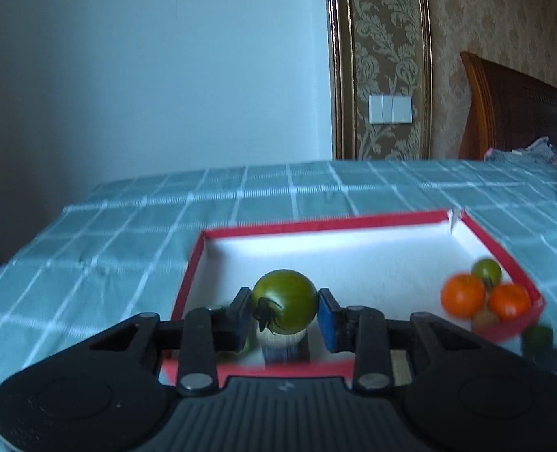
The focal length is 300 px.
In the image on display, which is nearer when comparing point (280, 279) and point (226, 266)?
point (280, 279)

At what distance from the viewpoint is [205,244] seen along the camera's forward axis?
34.0 centimetres

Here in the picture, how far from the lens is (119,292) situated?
0.294 metres

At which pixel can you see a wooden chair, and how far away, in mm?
[510, 106], 981 mm

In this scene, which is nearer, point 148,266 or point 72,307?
point 72,307

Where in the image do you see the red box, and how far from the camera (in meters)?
(323, 221), 0.345 meters

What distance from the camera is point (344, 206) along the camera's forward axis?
1.502 ft

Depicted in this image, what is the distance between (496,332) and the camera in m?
0.177

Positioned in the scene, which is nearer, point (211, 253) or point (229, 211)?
point (211, 253)

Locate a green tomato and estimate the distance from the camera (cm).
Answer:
(285, 300), 13.1 cm

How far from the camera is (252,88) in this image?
2.653 feet

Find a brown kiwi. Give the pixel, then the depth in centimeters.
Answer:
(485, 319), 19.5 centimeters

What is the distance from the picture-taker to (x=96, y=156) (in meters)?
0.758

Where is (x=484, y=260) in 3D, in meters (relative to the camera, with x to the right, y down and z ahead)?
(0.204, 0.035, 0.248)

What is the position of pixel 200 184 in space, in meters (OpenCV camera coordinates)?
(-0.156, -0.083, 0.586)

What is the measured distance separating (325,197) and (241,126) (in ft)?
1.546

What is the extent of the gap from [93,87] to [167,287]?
0.715 meters

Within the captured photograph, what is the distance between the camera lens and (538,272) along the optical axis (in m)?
0.262

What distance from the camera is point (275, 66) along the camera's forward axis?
2.614 feet

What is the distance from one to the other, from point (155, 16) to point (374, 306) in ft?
2.869

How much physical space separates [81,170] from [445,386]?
96.4 cm
